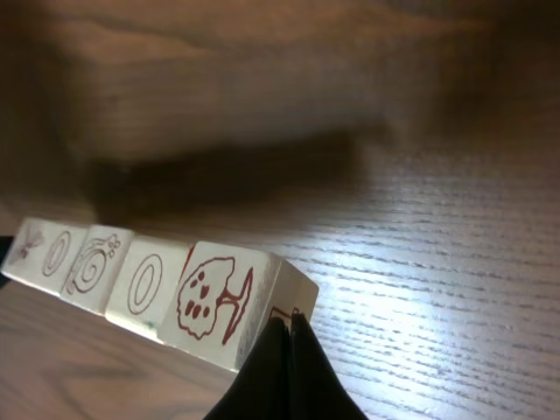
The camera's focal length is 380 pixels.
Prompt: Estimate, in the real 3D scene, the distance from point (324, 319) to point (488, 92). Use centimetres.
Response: around 10.9 cm

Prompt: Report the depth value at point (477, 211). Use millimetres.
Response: around 131 mm

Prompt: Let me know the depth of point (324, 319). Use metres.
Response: around 0.168 m

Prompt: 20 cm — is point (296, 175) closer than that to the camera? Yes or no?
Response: yes

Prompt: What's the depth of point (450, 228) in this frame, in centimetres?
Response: around 13.6 cm

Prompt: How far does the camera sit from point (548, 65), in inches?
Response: around 4.4 in

